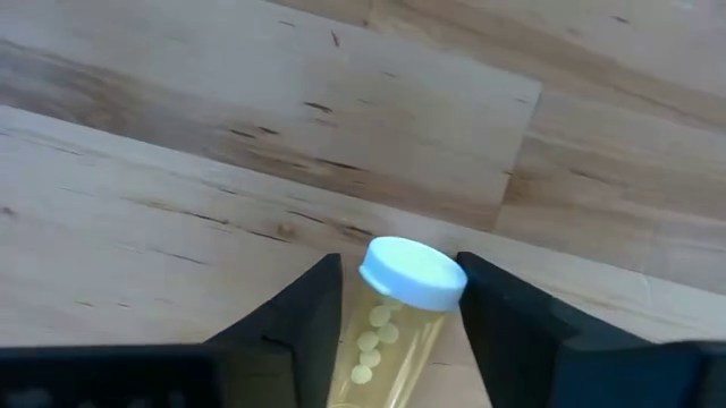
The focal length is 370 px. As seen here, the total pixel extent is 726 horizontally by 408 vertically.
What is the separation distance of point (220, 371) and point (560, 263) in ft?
0.335

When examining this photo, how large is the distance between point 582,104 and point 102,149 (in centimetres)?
13.0

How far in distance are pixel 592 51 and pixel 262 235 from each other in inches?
4.01

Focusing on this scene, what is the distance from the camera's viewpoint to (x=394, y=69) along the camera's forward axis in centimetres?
9.5

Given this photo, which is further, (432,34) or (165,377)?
(432,34)

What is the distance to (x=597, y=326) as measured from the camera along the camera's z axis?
0.063m

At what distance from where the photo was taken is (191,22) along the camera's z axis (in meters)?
0.092

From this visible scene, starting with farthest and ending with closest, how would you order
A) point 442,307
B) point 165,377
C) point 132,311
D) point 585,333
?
point 132,311
point 442,307
point 585,333
point 165,377

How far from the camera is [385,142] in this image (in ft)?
0.327

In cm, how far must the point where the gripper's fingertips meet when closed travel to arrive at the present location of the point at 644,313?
7.7

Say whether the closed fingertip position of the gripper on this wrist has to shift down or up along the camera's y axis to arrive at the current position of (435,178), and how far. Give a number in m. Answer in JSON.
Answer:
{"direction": "up", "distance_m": 0.026}

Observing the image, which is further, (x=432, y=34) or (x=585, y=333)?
(x=432, y=34)

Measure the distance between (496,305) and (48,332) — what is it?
132 millimetres

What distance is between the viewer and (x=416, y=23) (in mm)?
93

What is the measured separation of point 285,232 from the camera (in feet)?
0.345

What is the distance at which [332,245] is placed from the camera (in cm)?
10.6

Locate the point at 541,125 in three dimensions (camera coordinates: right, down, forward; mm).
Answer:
(46, -22, 99)

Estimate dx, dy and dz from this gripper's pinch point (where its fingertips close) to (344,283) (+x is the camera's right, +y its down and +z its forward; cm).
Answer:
(-1.8, 0.5, 0.0)

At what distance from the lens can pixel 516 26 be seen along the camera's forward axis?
93 mm

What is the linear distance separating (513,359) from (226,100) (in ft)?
0.301

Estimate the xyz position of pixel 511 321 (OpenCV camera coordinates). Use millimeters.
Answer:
(28, 24, 74)

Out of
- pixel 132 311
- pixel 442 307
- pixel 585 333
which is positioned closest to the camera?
pixel 585 333

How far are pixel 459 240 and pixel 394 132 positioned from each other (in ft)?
0.120

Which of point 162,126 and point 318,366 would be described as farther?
point 162,126

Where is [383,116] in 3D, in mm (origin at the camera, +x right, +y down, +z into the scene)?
(4, -24, 98)

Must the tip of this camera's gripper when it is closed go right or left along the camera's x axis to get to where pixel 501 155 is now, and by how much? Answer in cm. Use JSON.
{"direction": "right", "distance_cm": 2.6}

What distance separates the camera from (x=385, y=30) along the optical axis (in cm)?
9.3
